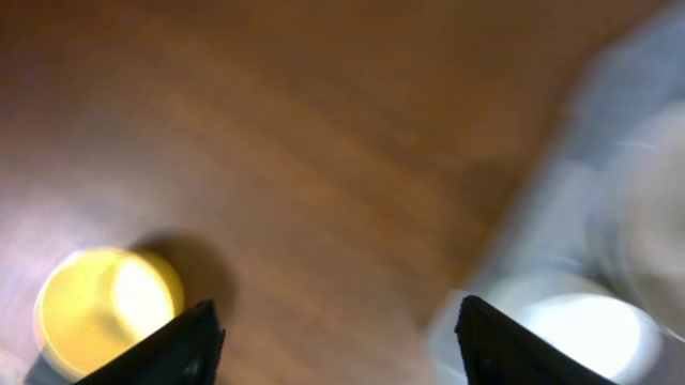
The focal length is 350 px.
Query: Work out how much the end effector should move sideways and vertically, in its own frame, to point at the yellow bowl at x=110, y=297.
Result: 0.237m left, 0.178m down
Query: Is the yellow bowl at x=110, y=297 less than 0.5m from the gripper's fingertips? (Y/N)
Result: Y
